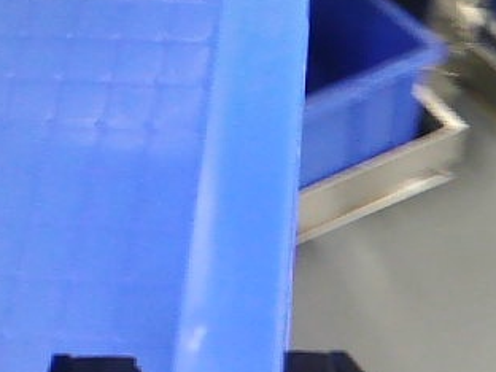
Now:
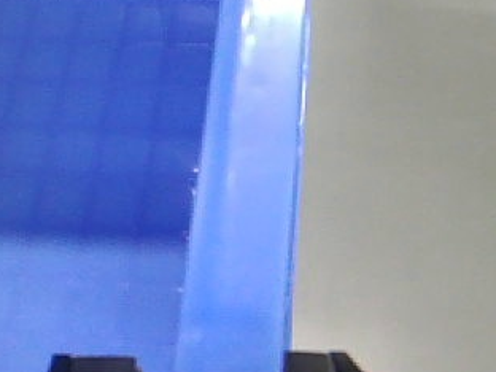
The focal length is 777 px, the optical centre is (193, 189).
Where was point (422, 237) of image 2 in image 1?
[429, 236]
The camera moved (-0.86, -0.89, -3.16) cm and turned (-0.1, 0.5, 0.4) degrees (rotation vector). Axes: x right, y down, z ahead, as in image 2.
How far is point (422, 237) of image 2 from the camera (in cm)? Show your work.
In image 1: (429, 236)
Lens distortion: small
Corrected for the turn = (429, 236) rotated by (0.1, -0.5, -0.4) degrees = (422, 233)
Parallax in y = 233 − 237 = -4 px, too small to triangulate
Depth by eye ≈ 128.1 cm
